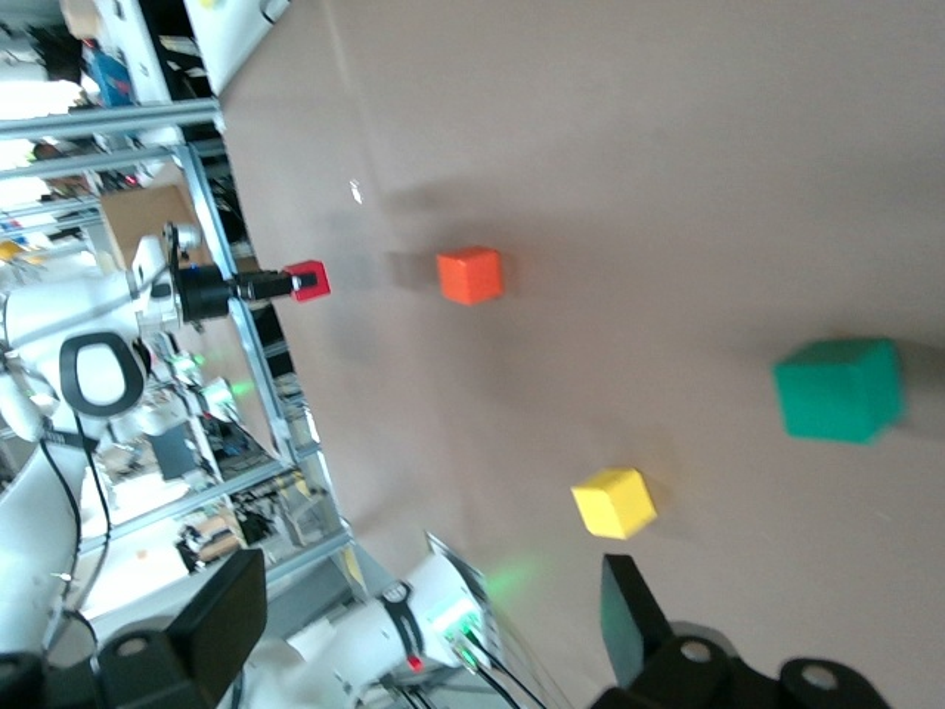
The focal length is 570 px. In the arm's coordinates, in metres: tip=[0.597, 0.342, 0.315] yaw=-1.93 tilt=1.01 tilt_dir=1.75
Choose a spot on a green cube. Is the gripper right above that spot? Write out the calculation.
Green cube: at (837, 384)
Spot straight below the gripper: (896, 281)
Gap right in the picture: about 0.005 m (measured parallel to the ground, though from here the point appears left of the landing spot)
Gap up in the picture: about -0.048 m
Picture right, in the arm's axes = (cos(yaw), sin(yaw)) = (cos(-1.93), sin(-1.93)) = (-0.352, -0.936)
Picture up, in the arm's axes = (-sin(yaw), cos(yaw)) = (0.936, -0.352)
Move = gap right * picture right + gap up * picture up = 0.005 * (-0.352, -0.936) + (-0.048) * (0.936, -0.352) = (-0.047, 0.012) m
Target = tip + move = (0.597, 0.342) + (-0.047, 0.012) = (0.550, 0.354) m
Distance to move = sqrt((-0.047)^2 + 0.012^2) = 0.049 m
Lined up (within 0.02 m)? 0.049 >= 0.02, so no
